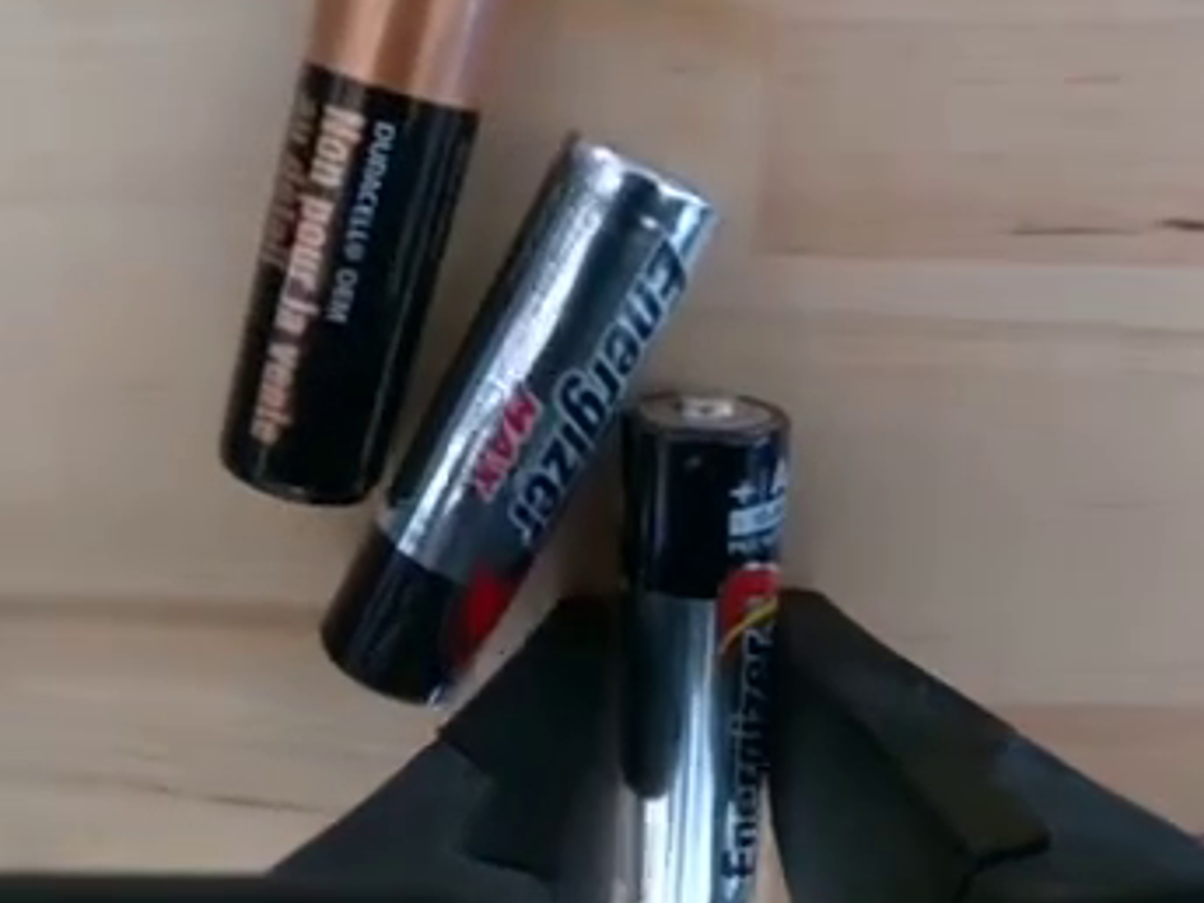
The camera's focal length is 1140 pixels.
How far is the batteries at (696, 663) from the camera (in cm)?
8.8
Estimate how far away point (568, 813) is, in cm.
6.5
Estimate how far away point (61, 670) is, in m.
0.095
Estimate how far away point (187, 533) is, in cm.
9.1
